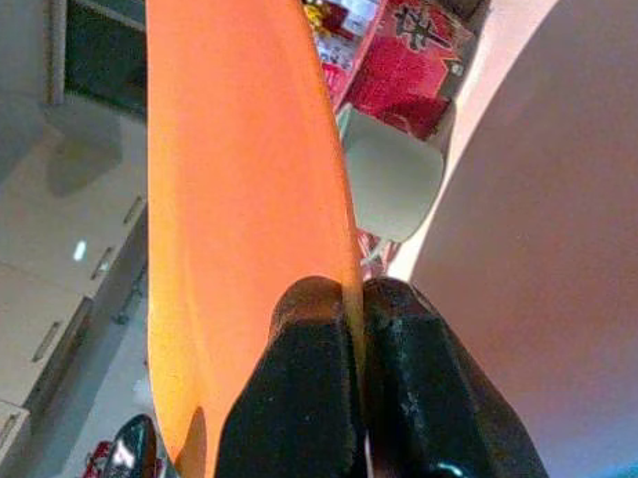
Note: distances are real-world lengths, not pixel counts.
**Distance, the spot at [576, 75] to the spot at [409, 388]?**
Just about 22.1 centimetres.

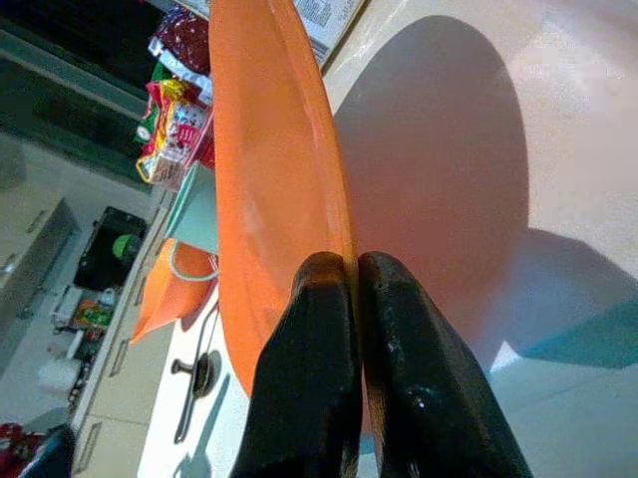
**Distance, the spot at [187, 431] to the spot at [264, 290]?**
Just about 22.4 centimetres.

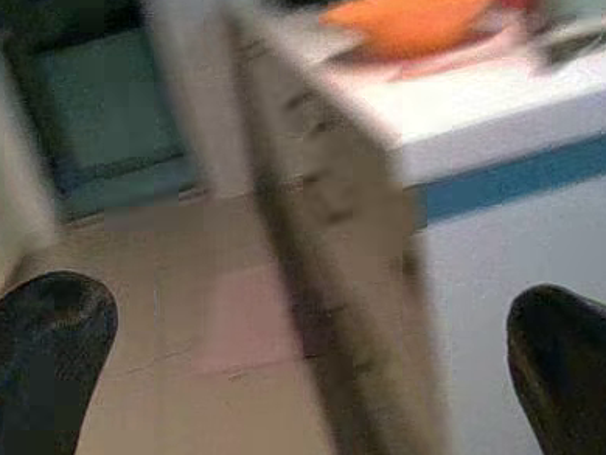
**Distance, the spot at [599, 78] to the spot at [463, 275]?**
Just about 17.9 centimetres.

